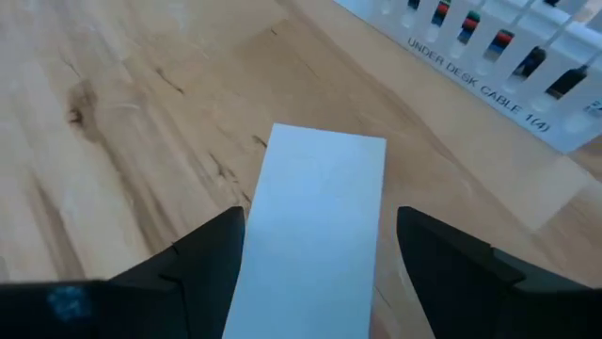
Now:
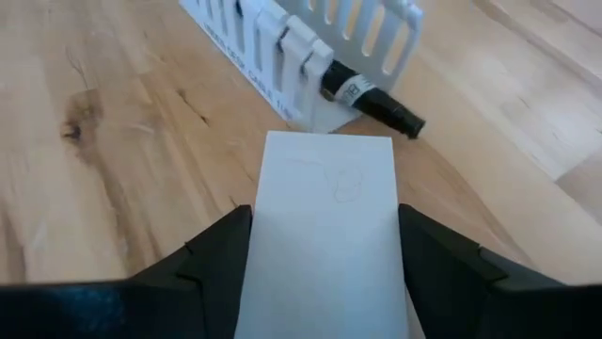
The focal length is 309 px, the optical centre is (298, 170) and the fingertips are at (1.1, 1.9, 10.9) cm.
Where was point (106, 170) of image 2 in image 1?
[107, 144]
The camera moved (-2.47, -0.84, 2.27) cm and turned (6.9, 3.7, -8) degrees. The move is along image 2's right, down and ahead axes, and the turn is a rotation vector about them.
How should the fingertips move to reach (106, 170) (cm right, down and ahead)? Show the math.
In image 1: (107, 144)
Lens distortion: small
Without the rotation = (107, 144) rotated by (-6.9, -3.7, 8) degrees = (83, 152)
Parallax in x = 83 - 106 = -23 px
Pixels from centre = 83 - 298 = -215 px
Depth = (focal length * move right - pixels from centre * move ahead) / parallax = (309 * (-2.47) - (-215) * 2.27) / (-23) = (-763.23 - (-488.05)) / (-23) = -275.18 / (-23) = 12.0 cm
Right of the camera = (x - centre x) * depth / focal length = (106 - 298) * 12.0 / 309 = -7.5 cm
Down from the camera = (y - centre y) * depth / focal length = (170 - 170) * 12.0 / 309 = 0.0 cm
From the fingertips = (right, down, depth) - fingertips = (-7.5, 0.0, 12.0) - (1.1, 1.9, 10.9) = (-8.6, -1.9, 1.1) cm
Between the fingers? no
